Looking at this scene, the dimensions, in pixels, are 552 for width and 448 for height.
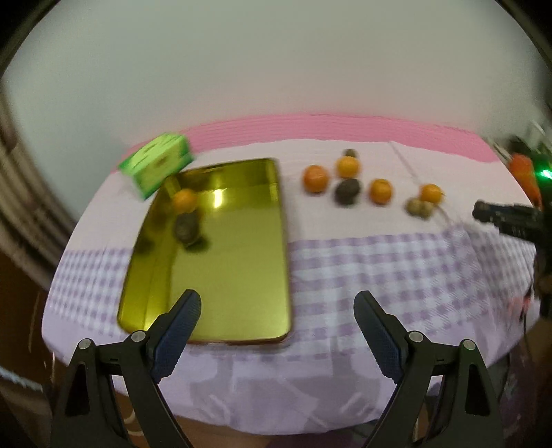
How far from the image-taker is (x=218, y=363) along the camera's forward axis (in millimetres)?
175

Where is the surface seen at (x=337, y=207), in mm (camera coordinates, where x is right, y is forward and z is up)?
(83, 283, 36)

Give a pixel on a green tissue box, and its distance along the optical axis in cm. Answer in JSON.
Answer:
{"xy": [157, 165], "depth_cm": 32.5}

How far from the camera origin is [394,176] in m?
0.32

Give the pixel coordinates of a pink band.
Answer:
(345, 131)

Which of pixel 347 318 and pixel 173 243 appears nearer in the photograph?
pixel 347 318

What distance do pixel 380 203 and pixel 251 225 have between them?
18.6 centimetres

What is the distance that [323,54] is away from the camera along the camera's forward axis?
1.171ft

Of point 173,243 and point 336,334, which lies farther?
point 173,243

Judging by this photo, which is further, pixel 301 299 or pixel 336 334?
pixel 301 299

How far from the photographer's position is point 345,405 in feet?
0.46

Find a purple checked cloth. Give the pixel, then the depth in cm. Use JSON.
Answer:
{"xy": [380, 269], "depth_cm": 22.2}

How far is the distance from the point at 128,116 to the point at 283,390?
0.71 m

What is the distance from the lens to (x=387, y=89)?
40.7cm

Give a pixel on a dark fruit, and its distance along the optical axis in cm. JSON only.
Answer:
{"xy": [347, 190], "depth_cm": 26.7}

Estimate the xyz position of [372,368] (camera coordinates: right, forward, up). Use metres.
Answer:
(0.091, 0.156, -0.128)

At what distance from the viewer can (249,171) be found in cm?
29.8

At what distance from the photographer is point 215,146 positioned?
0.42m

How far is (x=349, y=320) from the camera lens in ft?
0.62

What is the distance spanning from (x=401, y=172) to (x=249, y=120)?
377 millimetres

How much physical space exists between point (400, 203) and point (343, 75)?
0.36 m
